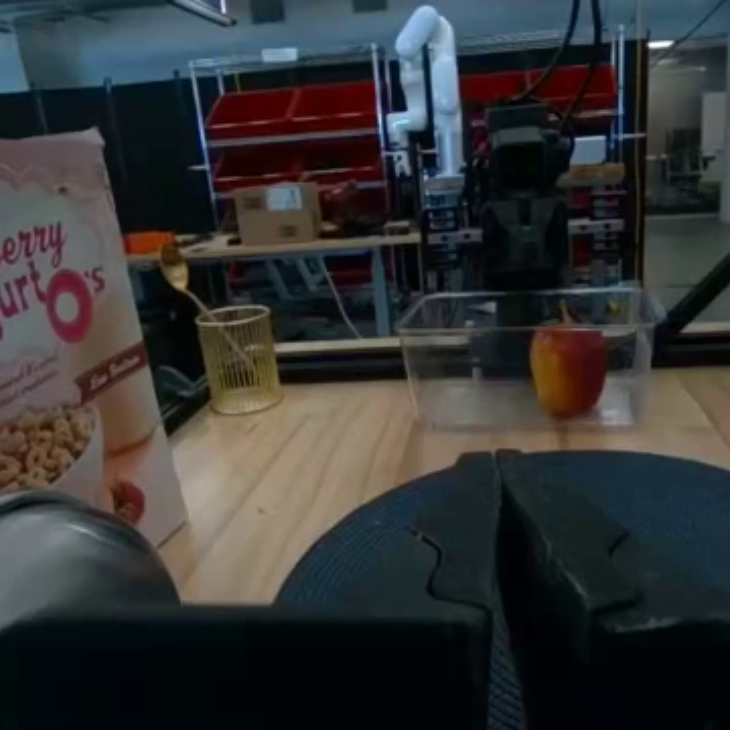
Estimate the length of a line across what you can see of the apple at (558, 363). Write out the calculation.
Physical size ≈ 6.5 cm
Opposite edges: (532, 363), (605, 363)
Size in the image = 605 - 532 = 73 px
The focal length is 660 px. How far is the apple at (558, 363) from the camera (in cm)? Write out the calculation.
Depth = focal length * physical size / size in the image = 660 * 6.5 / 73 = 58.8 cm
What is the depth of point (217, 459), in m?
0.601
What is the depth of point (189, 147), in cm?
447.3
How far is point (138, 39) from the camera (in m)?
4.591
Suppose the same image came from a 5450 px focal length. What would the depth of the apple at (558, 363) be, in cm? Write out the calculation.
Depth = focal length * physical size / size in the image = 5450 * 6.5 / 73 = 485.3 cm
